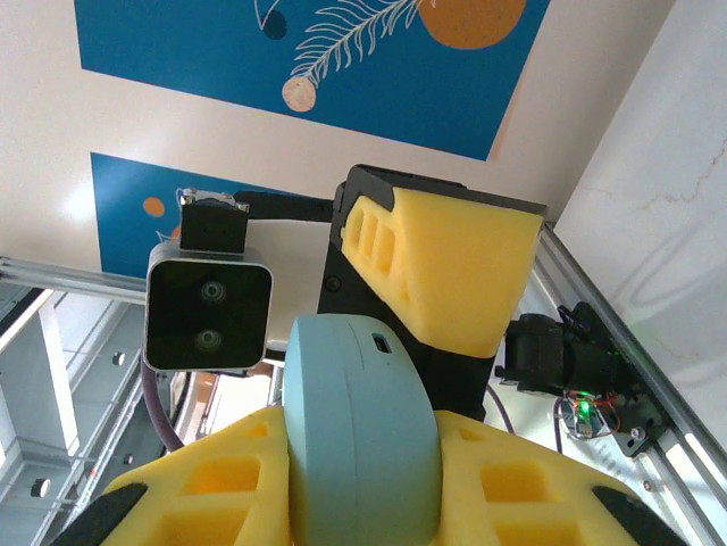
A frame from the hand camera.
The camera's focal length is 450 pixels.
Measured from the camera, the light-blue charging case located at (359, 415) is 3 inches away.
In image space, the end effector points at the light-blue charging case after moving up.
